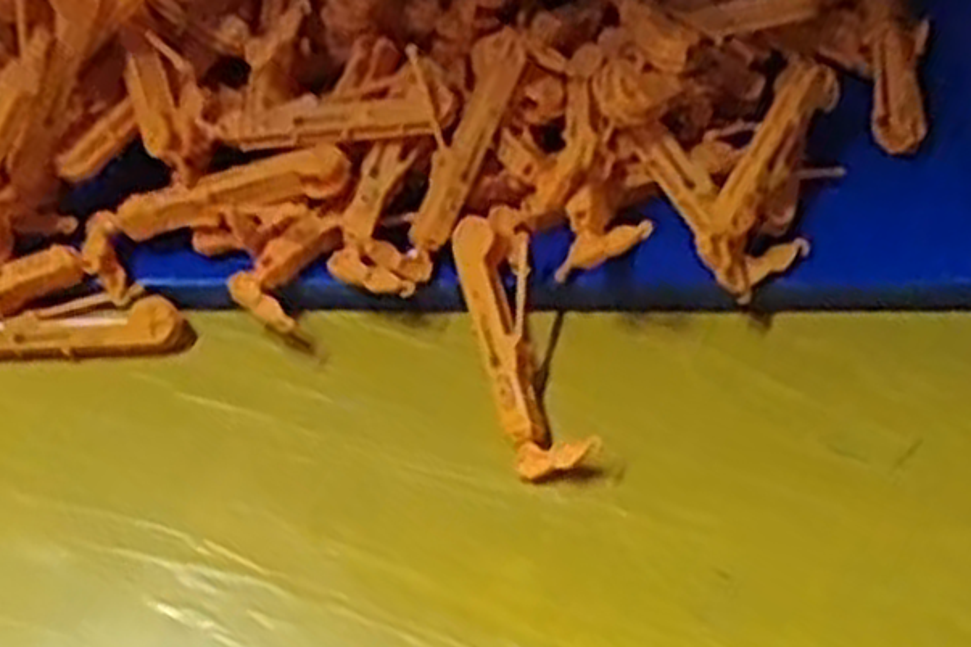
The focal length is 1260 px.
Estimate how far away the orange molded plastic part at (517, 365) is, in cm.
44.2
